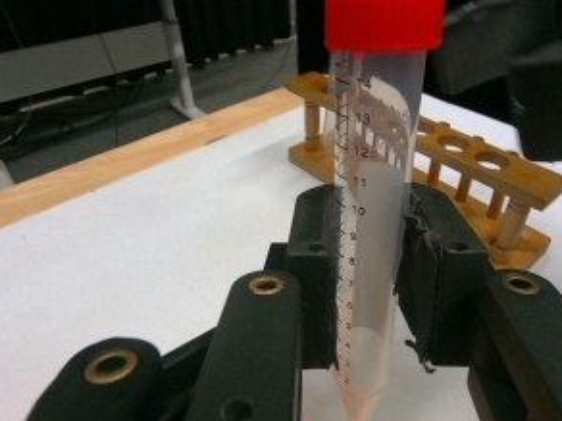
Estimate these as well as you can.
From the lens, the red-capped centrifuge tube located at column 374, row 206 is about 8 cm away.
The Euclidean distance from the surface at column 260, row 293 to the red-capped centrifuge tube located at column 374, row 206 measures 3 cm.
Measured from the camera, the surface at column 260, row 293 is 7 cm away.
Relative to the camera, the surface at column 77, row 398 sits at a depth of 5 cm.
